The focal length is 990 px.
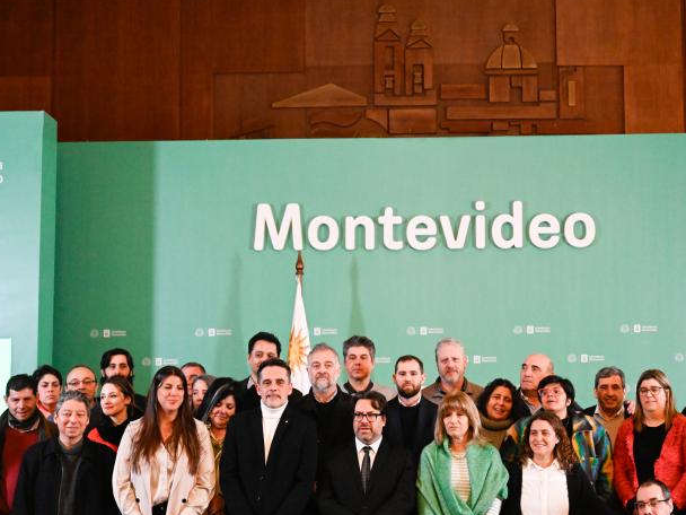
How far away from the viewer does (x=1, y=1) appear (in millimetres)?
8493

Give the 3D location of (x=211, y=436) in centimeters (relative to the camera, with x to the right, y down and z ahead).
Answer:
(-65, 89, 496)

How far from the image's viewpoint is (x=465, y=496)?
448cm

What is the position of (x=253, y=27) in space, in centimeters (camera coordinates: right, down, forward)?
(-74, -190, 825)

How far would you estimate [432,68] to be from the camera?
8.05 metres

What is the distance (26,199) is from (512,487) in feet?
13.7

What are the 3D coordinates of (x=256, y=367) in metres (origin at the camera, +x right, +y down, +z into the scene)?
(-0.45, 0.57, 5.17)

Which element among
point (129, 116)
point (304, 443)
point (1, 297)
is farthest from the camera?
point (129, 116)

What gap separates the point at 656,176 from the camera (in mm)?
7128

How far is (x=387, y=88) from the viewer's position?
8.07 meters

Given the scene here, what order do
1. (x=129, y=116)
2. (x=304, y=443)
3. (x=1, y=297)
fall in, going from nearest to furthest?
1. (x=304, y=443)
2. (x=1, y=297)
3. (x=129, y=116)

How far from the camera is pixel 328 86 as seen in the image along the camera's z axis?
8.12 m

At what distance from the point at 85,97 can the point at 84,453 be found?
4449 mm

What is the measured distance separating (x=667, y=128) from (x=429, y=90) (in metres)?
1.93

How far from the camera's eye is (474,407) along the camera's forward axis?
4559 mm

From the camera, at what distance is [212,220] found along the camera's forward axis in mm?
7371

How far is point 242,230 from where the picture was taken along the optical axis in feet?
24.1

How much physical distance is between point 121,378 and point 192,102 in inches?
152

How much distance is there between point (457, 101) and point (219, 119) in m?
1.96

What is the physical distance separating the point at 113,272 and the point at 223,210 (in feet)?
3.06

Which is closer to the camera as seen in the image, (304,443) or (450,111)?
(304,443)

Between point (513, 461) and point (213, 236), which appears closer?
point (513, 461)
